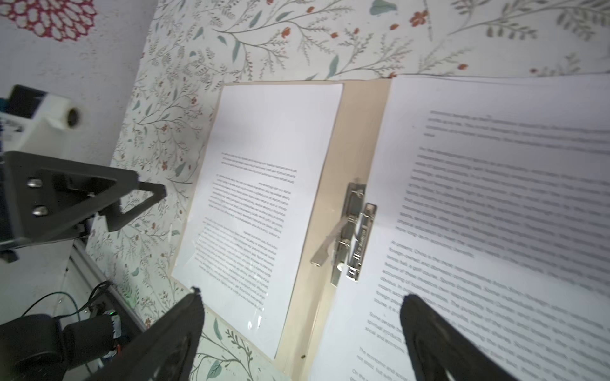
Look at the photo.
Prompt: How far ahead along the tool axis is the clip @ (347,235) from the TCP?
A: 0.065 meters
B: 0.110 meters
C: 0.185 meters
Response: B

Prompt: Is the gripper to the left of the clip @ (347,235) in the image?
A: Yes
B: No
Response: A

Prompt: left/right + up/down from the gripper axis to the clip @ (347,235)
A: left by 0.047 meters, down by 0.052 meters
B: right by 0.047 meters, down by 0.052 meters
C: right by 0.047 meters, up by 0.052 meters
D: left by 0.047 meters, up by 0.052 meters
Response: B

